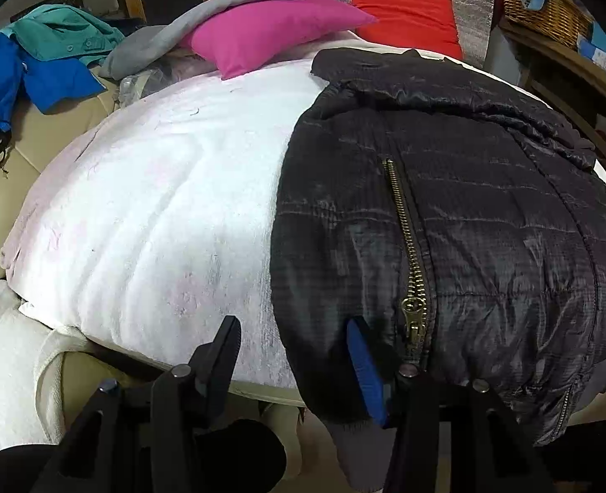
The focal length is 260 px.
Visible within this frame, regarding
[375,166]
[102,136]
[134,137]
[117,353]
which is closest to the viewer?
[375,166]

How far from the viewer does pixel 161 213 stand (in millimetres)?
193

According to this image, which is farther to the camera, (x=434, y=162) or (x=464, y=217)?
(x=434, y=162)

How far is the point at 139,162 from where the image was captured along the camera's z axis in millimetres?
250

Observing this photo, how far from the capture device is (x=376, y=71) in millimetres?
250

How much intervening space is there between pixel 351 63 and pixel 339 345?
329mm

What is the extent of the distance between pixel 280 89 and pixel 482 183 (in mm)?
293

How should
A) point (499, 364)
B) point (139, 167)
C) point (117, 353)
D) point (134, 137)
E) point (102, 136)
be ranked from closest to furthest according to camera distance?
point (499, 364) < point (117, 353) < point (139, 167) < point (134, 137) < point (102, 136)

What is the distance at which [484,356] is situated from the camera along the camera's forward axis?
0.362 feet

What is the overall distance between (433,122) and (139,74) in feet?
2.063

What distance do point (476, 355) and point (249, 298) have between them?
14.0 centimetres

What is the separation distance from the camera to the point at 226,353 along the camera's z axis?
9.2cm

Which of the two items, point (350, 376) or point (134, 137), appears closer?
point (350, 376)

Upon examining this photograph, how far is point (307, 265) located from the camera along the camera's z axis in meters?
0.137

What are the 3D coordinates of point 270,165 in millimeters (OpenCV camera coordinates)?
(-27, -69, 210)

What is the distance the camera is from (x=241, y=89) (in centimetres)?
33.6

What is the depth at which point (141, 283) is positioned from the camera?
0.165 metres

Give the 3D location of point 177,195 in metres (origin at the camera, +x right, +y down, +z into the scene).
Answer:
(-0.109, -0.045, 0.202)

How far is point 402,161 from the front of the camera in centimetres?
17.8

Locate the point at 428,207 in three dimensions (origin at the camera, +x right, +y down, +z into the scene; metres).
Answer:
(0.078, -0.025, 0.146)

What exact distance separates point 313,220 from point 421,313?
0.079 m

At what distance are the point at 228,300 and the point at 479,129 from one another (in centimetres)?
28.5

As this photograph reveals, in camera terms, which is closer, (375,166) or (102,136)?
(375,166)
